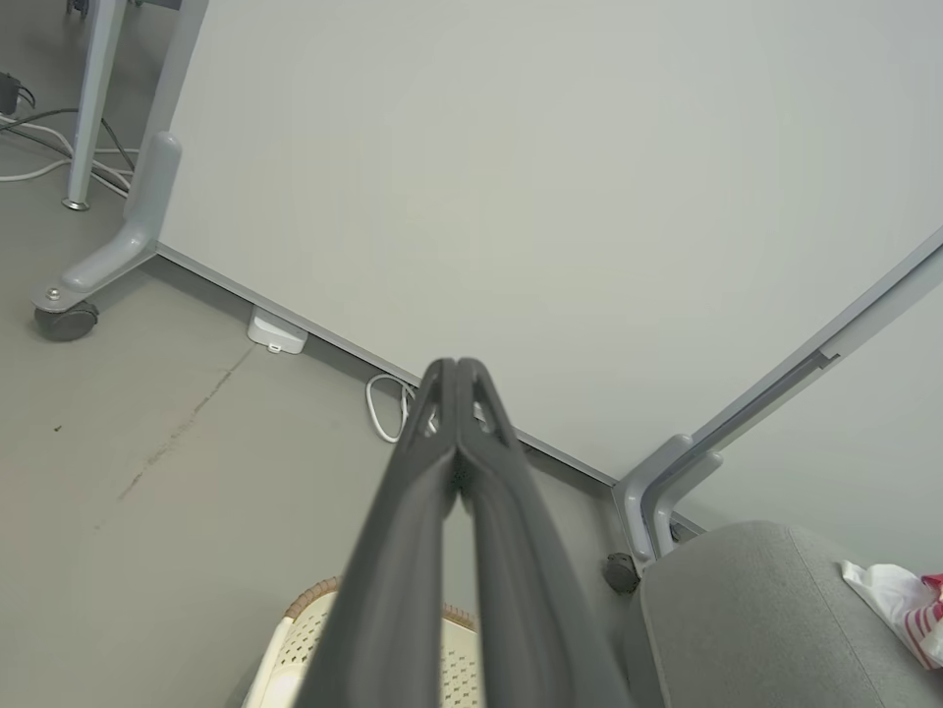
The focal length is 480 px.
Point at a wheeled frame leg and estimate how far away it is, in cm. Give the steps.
Pixel: (65, 316)
Endpoints: (46, 334), (179, 161)
Size in the image = √((179 − 46)² + (334 − 161)²) = 218 px
Actual size ≈ 28.5 cm
Distance = focal length × actual size / size in the image = 480 × 28.5 / 218 = 62.8 cm
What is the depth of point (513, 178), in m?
0.649
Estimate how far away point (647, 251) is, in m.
0.692
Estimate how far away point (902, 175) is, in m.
0.615
